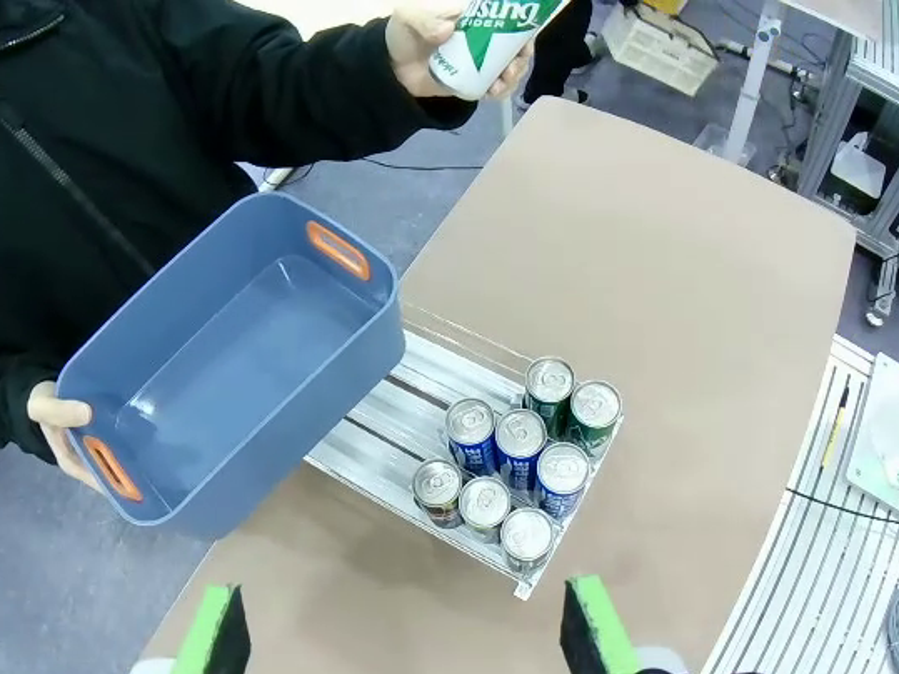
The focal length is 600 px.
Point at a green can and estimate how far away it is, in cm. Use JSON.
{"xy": [597, 401], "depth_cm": 58.3}
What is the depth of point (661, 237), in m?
0.800
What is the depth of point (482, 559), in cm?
67.5
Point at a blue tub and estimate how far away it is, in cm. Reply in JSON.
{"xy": [264, 332], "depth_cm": 60.0}
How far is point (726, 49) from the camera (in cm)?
214.7
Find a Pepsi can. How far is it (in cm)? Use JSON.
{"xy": [472, 424], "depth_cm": 59.9}
